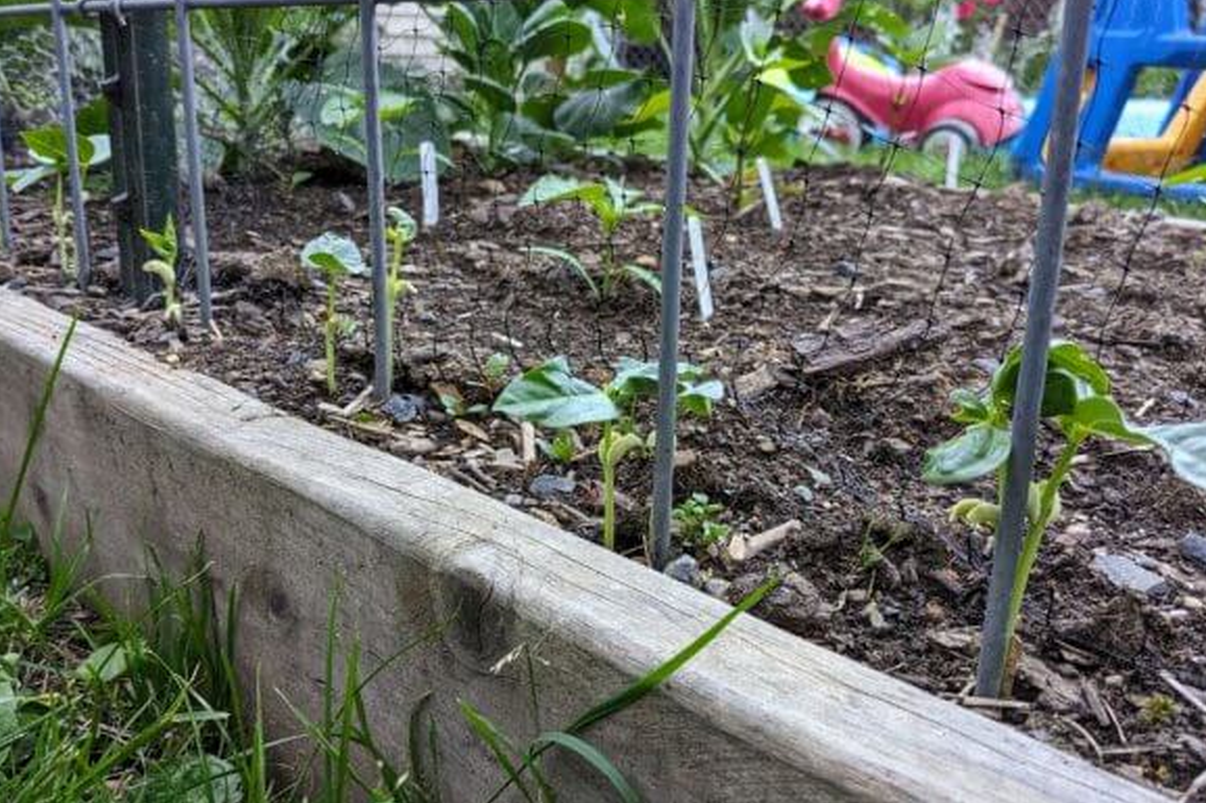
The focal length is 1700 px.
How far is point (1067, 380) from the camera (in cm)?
61.9
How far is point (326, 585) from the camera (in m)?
0.762
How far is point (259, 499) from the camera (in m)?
0.788
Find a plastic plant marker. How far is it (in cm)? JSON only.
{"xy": [700, 268], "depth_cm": 109.1}
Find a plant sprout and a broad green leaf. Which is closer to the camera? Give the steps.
Plant sprout: pixel (1075, 426), depth ≈ 62.9 cm
Broad green leaf: pixel (556, 397), depth ≈ 72.7 cm
Compare the depths: 62.9 < 72.7
Answer: plant sprout
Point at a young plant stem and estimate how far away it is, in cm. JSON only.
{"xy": [1038, 534], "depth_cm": 65.1}
